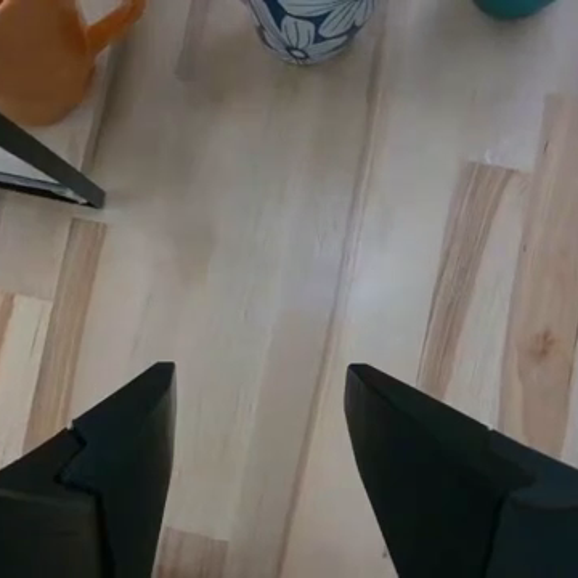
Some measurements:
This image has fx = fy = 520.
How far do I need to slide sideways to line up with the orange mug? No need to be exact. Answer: 3 in left
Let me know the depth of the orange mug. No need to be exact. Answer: 8 in
